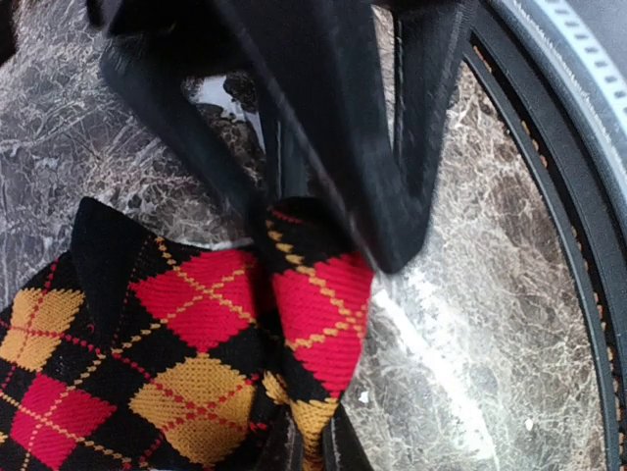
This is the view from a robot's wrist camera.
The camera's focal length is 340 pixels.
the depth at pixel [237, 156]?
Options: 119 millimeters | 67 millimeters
119 millimeters
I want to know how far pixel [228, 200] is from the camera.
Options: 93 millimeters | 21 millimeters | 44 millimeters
93 millimeters
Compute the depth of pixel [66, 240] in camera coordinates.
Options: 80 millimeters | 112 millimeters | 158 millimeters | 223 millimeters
112 millimeters
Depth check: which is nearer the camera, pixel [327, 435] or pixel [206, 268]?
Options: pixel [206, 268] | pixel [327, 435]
pixel [327, 435]
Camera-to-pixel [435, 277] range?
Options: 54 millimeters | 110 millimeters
110 millimeters
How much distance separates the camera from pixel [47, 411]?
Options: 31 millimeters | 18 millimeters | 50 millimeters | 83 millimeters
83 millimeters
